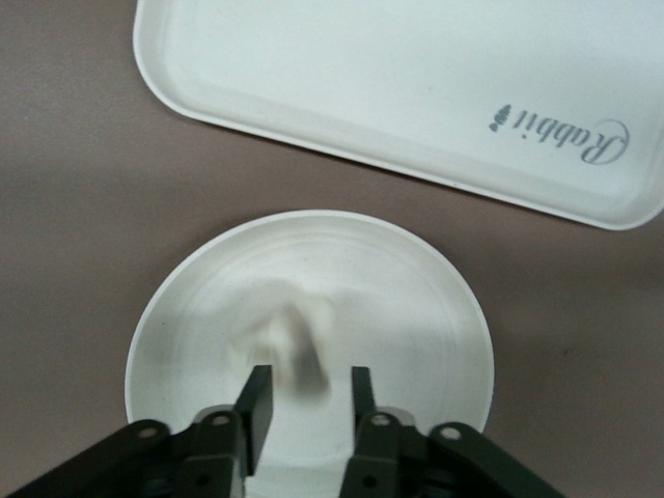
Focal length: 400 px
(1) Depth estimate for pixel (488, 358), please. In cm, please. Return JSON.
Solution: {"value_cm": 22.0}
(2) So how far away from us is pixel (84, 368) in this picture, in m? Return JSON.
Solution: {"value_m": 0.224}
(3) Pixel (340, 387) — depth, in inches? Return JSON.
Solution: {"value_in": 9.2}
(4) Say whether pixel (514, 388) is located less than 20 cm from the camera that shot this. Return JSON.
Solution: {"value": false}
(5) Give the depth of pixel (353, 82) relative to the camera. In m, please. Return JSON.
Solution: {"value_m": 0.208}
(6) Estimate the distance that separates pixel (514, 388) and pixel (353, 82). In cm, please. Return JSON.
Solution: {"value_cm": 20.8}
